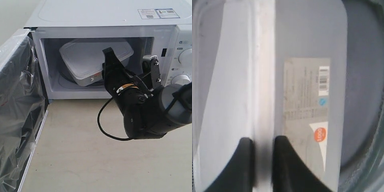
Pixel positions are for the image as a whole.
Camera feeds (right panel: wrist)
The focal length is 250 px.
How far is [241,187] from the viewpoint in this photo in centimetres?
7.6

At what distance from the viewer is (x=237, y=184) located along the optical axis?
77mm

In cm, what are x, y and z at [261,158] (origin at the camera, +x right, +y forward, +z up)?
(-1.1, 9.8, -2.4)

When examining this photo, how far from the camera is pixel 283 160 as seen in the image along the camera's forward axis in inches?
3.57

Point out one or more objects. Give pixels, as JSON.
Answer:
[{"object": "red-and-white label", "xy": [307, 99]}]

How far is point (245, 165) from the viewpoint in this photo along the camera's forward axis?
3.45 inches

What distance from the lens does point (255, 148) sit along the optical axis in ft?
0.337

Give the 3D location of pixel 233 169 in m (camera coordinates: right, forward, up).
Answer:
(-0.019, 0.087, -0.026)

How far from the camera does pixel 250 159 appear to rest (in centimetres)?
9.2

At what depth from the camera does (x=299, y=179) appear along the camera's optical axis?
0.080 m

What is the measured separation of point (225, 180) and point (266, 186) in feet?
0.081

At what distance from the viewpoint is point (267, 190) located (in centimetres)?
10.1
